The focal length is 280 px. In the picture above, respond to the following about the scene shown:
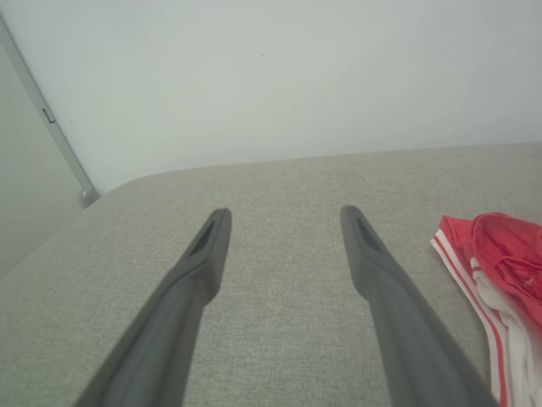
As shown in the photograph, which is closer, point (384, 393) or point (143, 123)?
point (384, 393)

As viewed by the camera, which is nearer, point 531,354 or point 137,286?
point 531,354

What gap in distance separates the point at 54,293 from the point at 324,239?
0.904ft

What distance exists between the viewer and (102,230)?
37.8 centimetres

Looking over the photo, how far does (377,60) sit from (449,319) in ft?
1.666

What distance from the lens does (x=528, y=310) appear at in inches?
5.81

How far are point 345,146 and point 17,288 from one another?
1.939 feet

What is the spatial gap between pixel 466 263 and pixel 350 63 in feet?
1.543

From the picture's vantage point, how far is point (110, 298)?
266mm

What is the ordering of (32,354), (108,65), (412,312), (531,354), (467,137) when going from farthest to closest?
1. (108,65)
2. (467,137)
3. (32,354)
4. (531,354)
5. (412,312)

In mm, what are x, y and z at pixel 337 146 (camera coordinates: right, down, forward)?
(158, -135, 631)

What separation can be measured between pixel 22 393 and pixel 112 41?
0.640 metres

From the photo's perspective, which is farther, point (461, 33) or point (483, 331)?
point (461, 33)

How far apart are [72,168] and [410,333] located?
3.034 feet

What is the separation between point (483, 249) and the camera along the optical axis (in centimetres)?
18.8

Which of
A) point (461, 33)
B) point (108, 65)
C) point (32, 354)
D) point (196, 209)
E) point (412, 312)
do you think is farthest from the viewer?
point (108, 65)

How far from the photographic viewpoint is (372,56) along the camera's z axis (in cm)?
51.8

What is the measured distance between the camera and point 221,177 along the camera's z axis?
0.459 m

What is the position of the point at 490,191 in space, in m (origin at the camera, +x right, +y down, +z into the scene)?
(0.247, -0.013, 0.282)

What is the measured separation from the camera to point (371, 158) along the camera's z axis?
1.368 feet

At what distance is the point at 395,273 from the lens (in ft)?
0.232

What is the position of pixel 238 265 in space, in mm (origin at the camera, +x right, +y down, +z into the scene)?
(-29, 59, 265)

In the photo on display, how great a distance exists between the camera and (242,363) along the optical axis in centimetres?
19.3
